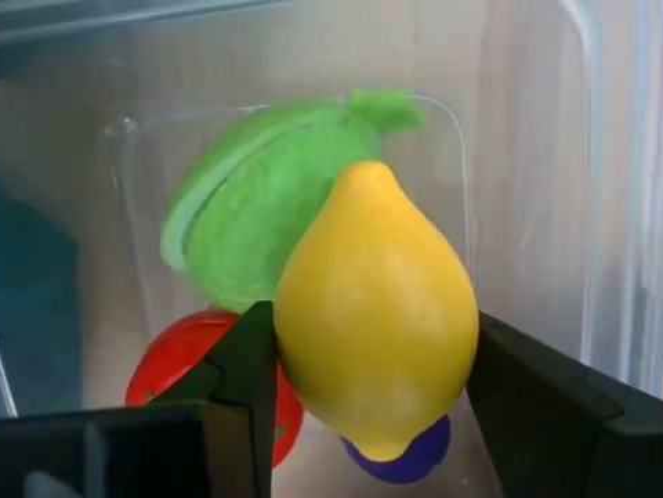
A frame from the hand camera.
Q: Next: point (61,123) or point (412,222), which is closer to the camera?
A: Point (412,222)
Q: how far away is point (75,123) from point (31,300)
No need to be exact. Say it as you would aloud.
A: Six centimetres
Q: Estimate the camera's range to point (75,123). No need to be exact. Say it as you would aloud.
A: Sixteen centimetres
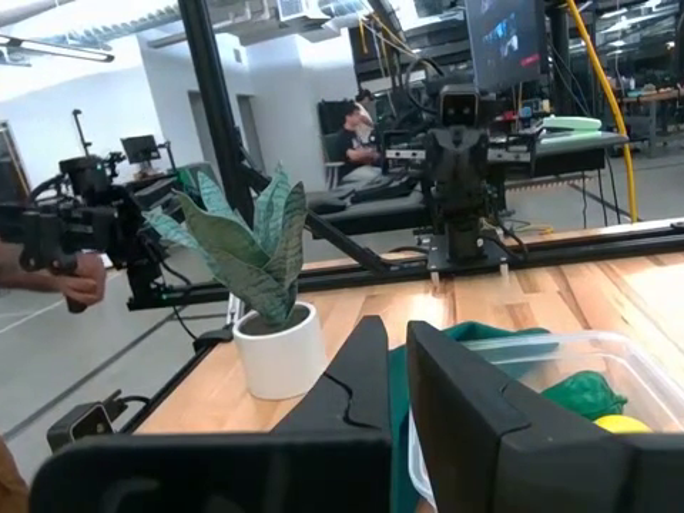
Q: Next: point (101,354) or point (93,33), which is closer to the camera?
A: Point (101,354)
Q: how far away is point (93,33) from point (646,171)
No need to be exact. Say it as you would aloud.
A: Five hundred fifty-six centimetres
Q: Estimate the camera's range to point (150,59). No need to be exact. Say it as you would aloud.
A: Four hundred seventy-four centimetres
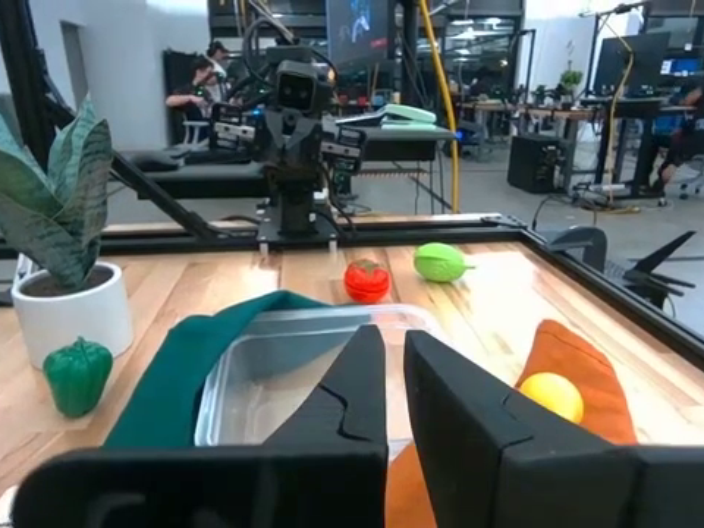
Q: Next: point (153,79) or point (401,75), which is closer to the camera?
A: Point (401,75)
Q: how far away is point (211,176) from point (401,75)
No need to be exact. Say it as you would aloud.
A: Fifty-two centimetres
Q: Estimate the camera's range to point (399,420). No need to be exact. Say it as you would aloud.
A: Nine centimetres
